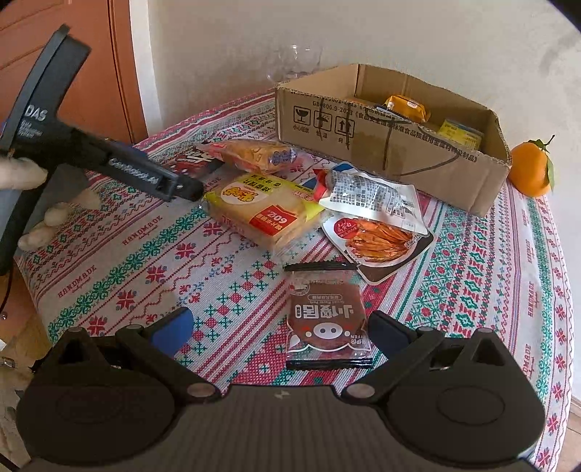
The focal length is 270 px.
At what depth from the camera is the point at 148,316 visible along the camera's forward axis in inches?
6.00

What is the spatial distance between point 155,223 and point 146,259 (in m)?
0.04

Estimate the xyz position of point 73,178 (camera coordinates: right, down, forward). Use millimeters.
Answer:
(-141, -48, 138)

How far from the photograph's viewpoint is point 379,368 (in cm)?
6.5

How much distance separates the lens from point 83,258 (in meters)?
0.18

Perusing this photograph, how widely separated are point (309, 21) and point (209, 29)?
0.29 metres

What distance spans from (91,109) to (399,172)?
0.86 m

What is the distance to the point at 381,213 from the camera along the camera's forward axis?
0.19 meters

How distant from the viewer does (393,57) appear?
1.170 ft

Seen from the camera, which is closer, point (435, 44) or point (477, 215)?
point (477, 215)

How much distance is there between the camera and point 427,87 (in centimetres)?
34.1

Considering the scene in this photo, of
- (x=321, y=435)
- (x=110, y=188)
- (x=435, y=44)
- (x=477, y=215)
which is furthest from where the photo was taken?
(x=435, y=44)

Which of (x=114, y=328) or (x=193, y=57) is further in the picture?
(x=193, y=57)

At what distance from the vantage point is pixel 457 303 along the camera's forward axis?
0.527 feet

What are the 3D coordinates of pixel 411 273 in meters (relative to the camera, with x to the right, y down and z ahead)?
(0.093, 0.018, 0.179)

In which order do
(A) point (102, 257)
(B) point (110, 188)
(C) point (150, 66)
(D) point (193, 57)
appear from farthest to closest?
(C) point (150, 66) → (D) point (193, 57) → (B) point (110, 188) → (A) point (102, 257)

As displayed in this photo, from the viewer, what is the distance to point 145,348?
0.239ft

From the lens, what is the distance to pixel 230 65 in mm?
558

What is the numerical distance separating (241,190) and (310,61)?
0.37 m

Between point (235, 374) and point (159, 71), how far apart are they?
3.130 ft

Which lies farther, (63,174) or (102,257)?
(102,257)

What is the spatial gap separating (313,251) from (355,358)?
0.08m

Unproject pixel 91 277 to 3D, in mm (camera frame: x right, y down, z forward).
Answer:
(-147, 22, 170)
